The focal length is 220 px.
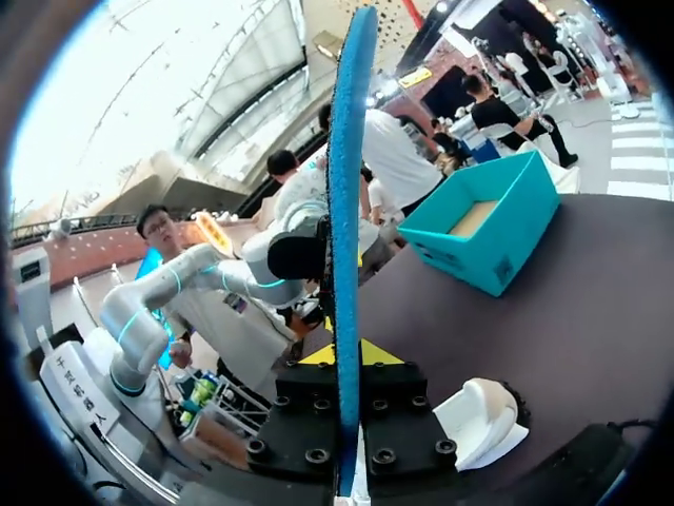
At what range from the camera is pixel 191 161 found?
4.424 metres

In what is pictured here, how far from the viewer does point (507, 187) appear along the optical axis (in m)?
0.480

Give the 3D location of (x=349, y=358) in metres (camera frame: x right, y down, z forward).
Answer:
(-0.001, 0.032, 0.066)

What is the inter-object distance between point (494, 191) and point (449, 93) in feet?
19.003

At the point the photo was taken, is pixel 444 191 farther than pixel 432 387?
Yes

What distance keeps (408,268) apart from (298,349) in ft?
1.788

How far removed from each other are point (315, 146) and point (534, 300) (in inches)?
305.62

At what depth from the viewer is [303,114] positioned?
555.3cm

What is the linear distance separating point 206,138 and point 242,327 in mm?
5930

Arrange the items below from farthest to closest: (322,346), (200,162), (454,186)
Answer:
1. (200,162)
2. (322,346)
3. (454,186)

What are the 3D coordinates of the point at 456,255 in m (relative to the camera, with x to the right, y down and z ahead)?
(0.199, -0.007, 0.393)

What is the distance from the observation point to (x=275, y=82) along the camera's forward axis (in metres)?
4.354

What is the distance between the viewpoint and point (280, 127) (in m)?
5.750

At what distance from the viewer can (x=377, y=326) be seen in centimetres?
60.0

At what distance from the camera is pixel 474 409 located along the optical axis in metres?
0.170

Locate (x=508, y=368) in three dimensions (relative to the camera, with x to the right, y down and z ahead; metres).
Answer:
(0.223, 0.156, 0.231)

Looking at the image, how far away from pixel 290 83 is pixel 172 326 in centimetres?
669.8

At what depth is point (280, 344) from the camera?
2.964 feet

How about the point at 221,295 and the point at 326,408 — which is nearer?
the point at 326,408

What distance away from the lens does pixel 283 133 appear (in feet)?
19.131

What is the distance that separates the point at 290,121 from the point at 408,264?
22.472ft

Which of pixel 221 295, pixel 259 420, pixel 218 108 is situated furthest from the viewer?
pixel 218 108

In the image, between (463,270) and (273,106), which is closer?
(463,270)
